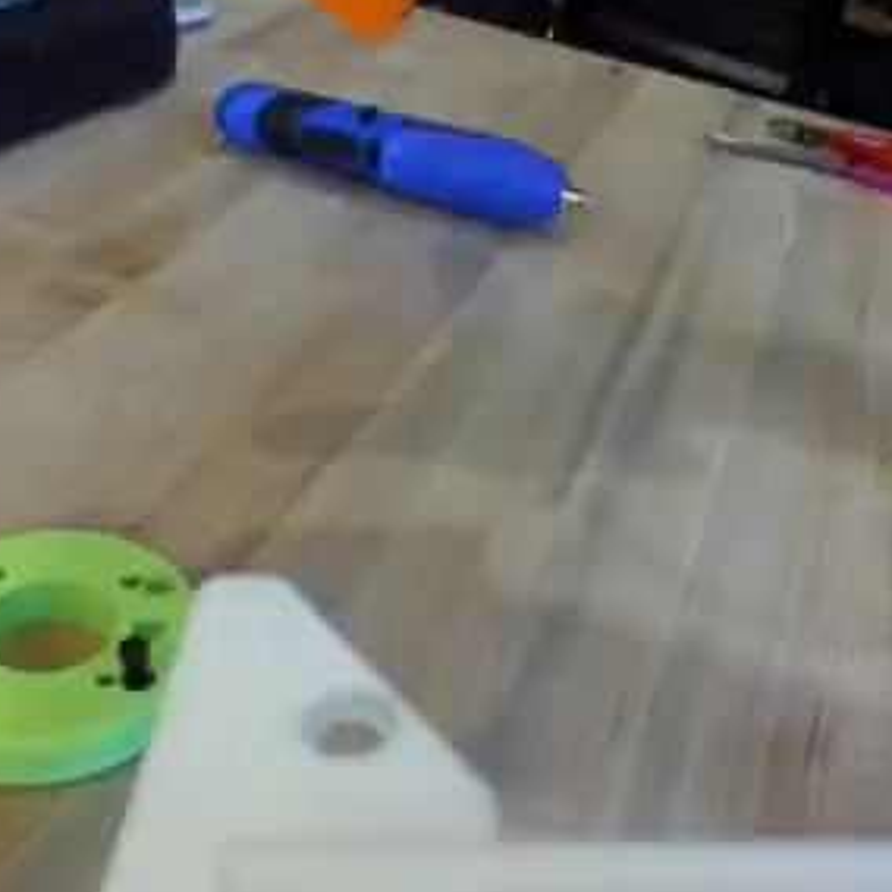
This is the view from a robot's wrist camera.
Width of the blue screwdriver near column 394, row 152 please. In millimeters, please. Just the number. 45
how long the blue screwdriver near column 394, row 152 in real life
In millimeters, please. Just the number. 216
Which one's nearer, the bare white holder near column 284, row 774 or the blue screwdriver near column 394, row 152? bare white holder
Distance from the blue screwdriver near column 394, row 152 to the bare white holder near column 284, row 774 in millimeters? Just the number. 563
